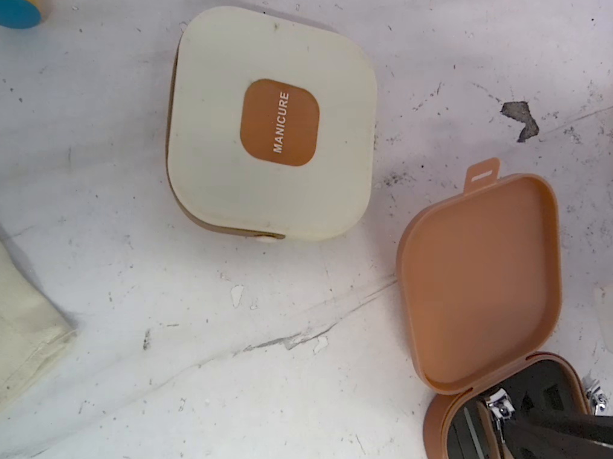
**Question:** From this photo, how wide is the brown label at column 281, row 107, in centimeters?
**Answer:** 4.0 cm wide.

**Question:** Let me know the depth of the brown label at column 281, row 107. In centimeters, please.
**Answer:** 21.3 cm from the camera.

